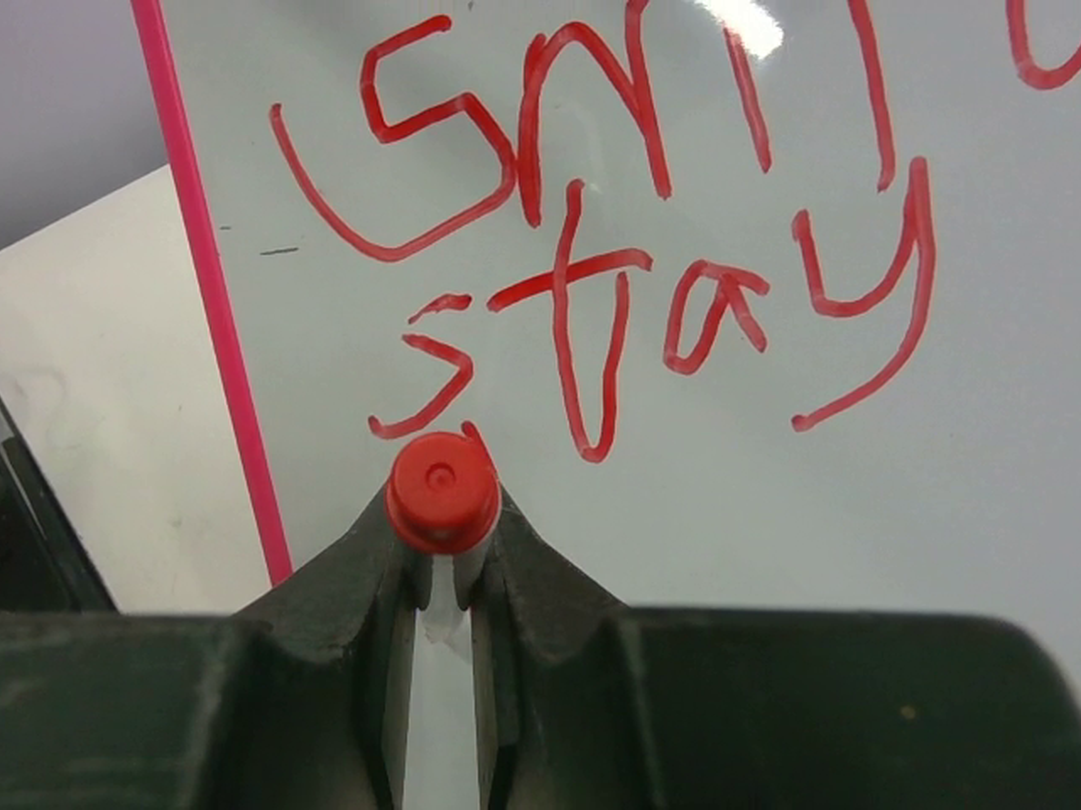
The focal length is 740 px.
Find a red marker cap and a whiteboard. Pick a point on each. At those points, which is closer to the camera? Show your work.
Red marker cap: pixel (461, 518), depth: about 10.3 cm
Whiteboard: pixel (874, 178), depth: about 15.1 cm
Depths: 10.3 < 15.1
Closer to the camera: red marker cap
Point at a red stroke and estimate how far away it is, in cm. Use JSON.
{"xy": [1044, 76], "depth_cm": 14.5}
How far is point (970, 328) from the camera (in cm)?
15.6
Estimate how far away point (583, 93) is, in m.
0.150
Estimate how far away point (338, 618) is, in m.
0.078
